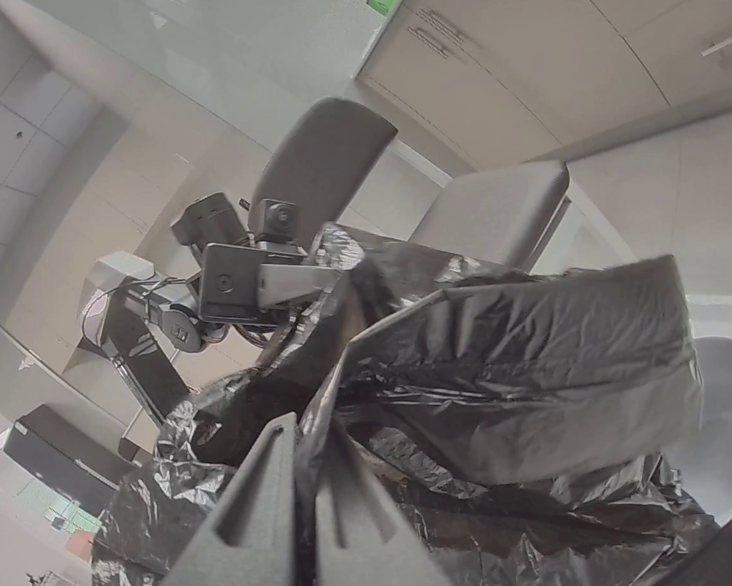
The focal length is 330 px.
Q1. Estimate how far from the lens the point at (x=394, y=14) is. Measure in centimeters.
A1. 76.5 cm.

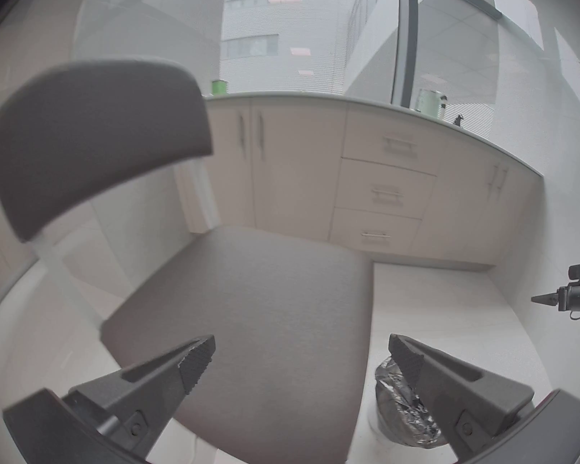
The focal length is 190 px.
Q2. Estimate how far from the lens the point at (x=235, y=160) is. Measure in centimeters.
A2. 83.0 cm.

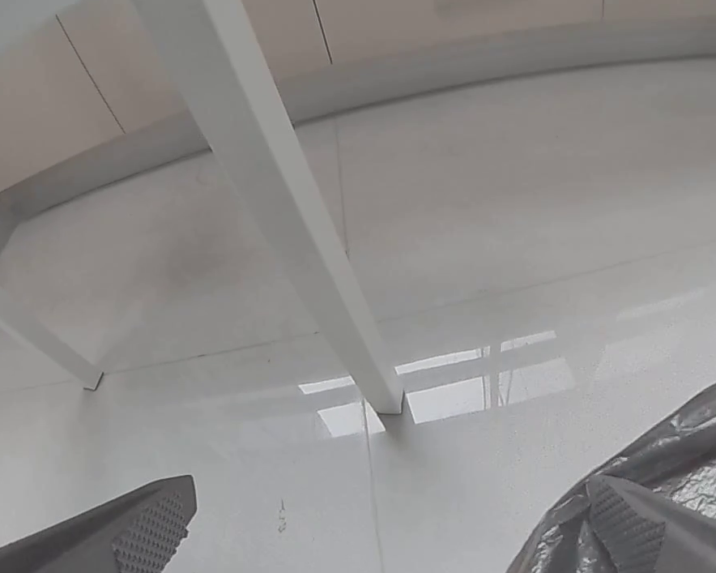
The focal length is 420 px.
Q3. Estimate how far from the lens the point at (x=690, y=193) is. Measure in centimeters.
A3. 42.9 cm.

